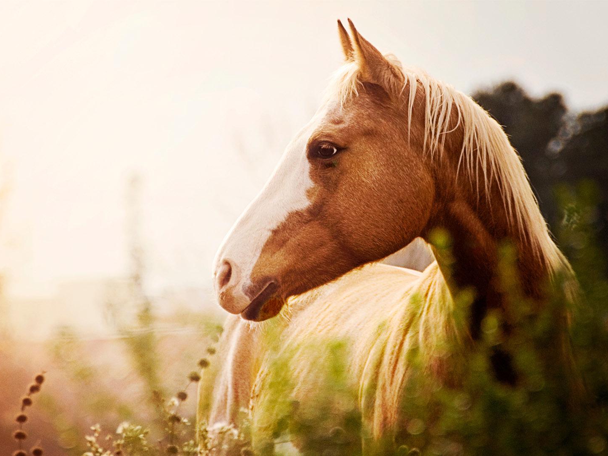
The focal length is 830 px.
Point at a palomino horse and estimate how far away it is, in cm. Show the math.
Pixel: (364, 219)
Edge pixels: (237, 424), (481, 109)
Span in pixels = √((481 - 237)² + (424 - 109)²) = 398 px
Physical span ≈ 88.0 cm
Depth = focal length · physical span / span in pixels = 830 · 88.0 / 398 = 183.5 cm
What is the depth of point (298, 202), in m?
1.843
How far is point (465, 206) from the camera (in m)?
1.791
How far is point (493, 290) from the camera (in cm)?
172.3
